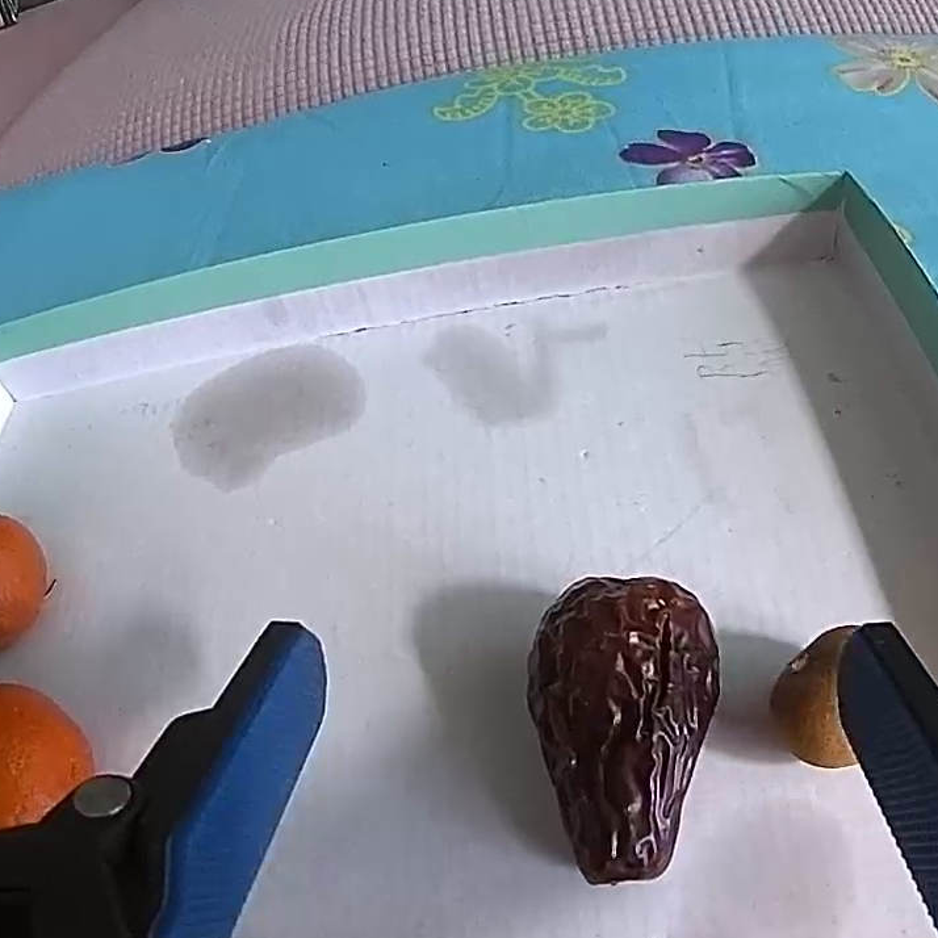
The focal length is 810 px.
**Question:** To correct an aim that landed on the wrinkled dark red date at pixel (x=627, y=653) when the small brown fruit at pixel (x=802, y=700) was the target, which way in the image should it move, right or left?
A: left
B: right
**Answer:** B

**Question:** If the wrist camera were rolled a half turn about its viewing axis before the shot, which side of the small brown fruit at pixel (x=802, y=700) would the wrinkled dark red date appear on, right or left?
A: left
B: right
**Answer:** B

